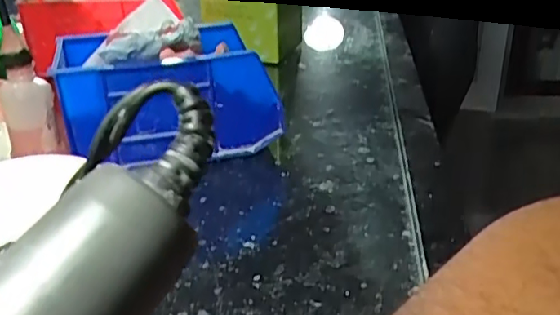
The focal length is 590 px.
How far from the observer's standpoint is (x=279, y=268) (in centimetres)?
34.6

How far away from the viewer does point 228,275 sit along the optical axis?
34.5 centimetres

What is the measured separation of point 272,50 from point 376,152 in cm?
31.1

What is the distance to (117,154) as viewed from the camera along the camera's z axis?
1.492 feet

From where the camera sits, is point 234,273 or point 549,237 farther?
point 234,273

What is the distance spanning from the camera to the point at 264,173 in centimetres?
46.2

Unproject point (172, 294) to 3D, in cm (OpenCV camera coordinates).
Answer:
(-6.1, 7.7, 33.2)

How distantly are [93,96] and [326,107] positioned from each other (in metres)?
0.241

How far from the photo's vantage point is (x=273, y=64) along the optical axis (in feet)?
2.509

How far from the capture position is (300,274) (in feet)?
1.113

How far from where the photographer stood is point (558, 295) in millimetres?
216

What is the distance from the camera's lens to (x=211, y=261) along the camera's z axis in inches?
14.04

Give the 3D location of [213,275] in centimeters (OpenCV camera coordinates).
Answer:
(-3.9, 6.9, 34.5)

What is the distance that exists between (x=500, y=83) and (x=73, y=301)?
152.1 cm

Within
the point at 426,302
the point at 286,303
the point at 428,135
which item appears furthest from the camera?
the point at 428,135

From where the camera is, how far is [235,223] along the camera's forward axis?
397mm

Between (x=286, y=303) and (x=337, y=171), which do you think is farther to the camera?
(x=337, y=171)

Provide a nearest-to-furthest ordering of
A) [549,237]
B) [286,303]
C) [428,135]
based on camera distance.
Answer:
[549,237]
[286,303]
[428,135]

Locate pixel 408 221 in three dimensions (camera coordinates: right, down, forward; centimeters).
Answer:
(8.4, 4.2, 38.6)

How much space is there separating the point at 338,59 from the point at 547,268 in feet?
1.925

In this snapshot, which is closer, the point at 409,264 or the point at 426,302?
the point at 426,302

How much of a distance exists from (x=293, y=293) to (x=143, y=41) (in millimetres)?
229

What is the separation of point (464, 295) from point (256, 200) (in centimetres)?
22.7
